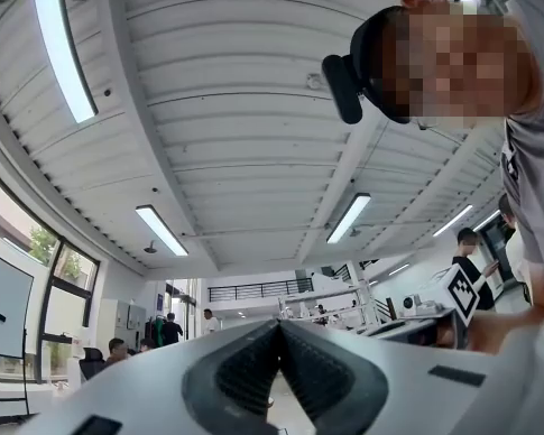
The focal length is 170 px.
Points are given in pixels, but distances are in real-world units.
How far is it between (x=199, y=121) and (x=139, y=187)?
1.129m

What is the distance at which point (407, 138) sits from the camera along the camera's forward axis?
5.426 feet

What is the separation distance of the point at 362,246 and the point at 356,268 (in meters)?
0.629

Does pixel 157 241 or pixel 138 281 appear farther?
pixel 138 281

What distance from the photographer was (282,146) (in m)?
1.687

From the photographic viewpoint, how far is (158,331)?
295.4 cm

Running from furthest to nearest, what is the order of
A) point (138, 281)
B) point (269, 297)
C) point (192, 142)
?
point (269, 297)
point (138, 281)
point (192, 142)

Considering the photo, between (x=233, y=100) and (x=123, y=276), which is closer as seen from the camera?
(x=233, y=100)

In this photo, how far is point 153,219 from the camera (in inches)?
66.50

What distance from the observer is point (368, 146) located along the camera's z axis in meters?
1.755

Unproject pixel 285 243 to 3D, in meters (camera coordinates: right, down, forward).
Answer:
(0.278, 0.541, 3.434)

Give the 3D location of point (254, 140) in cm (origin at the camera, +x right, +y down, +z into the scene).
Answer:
(-17.4, -75.2, 160.1)

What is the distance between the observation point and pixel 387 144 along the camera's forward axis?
1.731 meters

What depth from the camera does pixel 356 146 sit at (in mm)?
1582

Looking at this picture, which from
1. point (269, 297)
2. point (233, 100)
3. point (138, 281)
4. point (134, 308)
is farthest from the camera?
point (269, 297)

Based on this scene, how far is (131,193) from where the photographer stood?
5.862ft

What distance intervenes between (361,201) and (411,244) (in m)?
4.260

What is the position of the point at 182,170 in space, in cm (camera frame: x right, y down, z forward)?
(-97.2, -52.5, 172.1)

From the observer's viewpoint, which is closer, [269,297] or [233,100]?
[233,100]

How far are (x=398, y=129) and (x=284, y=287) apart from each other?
17.595ft

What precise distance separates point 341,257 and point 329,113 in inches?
141.59

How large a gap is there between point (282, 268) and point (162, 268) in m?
2.970

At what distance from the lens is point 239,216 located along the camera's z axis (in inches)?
98.90
